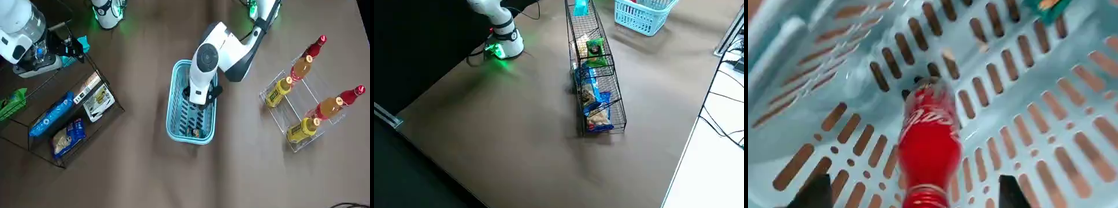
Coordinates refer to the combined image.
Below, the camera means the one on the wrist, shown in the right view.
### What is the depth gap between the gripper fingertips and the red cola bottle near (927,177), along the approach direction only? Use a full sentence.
The remaining forward travel before the fingers are even with the red cola bottle near (927,177) is 2.3 centimeters.

